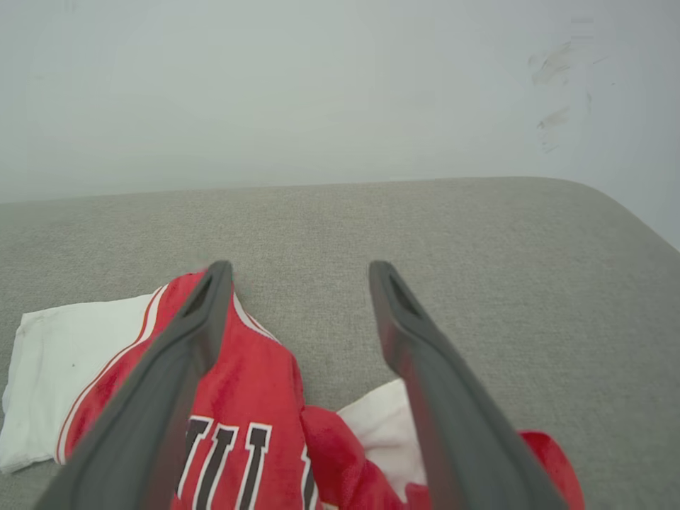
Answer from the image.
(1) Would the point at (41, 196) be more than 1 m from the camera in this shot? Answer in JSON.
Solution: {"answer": false}
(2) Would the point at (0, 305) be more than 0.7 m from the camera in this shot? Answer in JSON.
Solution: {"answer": false}
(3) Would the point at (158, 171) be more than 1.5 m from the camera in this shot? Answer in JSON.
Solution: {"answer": false}
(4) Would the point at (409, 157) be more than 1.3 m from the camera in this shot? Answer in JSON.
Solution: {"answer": false}
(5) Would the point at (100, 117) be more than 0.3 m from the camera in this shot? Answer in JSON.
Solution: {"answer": true}
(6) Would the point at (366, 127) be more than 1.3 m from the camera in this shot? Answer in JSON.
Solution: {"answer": false}
